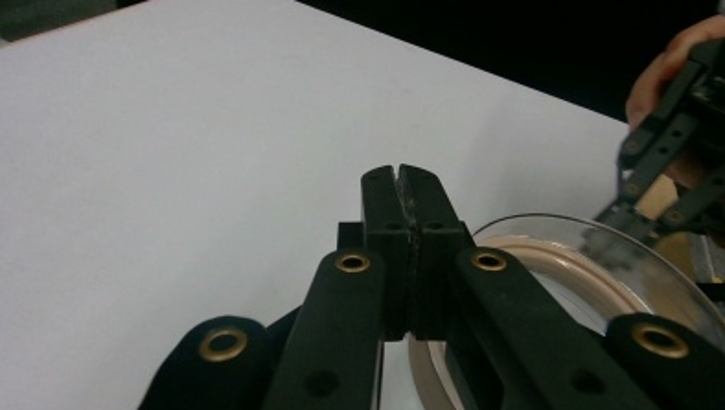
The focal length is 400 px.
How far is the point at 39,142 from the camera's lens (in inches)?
9.98

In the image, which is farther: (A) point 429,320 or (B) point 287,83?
(B) point 287,83

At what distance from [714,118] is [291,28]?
0.386 metres

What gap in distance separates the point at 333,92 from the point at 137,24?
0.203 metres

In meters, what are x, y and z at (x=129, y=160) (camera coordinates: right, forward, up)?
(-0.149, 0.257, 0.028)

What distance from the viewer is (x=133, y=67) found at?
331 millimetres

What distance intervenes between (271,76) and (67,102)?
6.12 inches

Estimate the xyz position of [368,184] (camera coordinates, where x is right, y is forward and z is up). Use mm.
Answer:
(2, 107, 5)

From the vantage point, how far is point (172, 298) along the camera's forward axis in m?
0.199

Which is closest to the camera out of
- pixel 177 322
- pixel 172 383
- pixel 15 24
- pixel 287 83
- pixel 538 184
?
pixel 172 383

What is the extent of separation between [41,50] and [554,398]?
421 mm

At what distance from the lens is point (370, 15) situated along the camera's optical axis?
60.4 centimetres

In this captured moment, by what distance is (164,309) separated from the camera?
0.194 m

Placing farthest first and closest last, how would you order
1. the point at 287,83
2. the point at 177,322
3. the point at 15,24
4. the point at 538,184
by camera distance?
the point at 15,24 > the point at 287,83 > the point at 538,184 > the point at 177,322

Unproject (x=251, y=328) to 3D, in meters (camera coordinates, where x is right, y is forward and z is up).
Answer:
(-0.017, 0.062, -0.019)

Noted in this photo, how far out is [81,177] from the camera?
0.240m

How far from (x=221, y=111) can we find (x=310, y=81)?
0.093 metres

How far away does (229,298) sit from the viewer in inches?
8.05

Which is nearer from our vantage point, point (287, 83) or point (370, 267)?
point (370, 267)

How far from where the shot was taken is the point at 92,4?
4.865ft

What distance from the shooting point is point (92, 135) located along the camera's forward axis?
267 mm

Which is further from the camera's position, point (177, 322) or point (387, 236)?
point (177, 322)

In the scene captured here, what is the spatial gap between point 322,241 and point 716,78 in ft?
0.702
